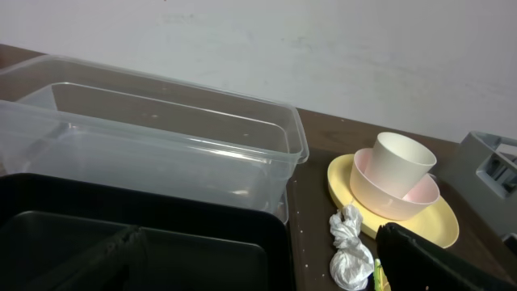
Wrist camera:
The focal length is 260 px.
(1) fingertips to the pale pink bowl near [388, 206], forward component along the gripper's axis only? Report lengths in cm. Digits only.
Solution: 19.6
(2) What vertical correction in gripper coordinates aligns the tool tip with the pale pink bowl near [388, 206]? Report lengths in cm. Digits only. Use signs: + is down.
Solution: +14.4
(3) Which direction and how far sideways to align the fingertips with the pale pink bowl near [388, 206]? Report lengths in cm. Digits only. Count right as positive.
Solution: +16.4
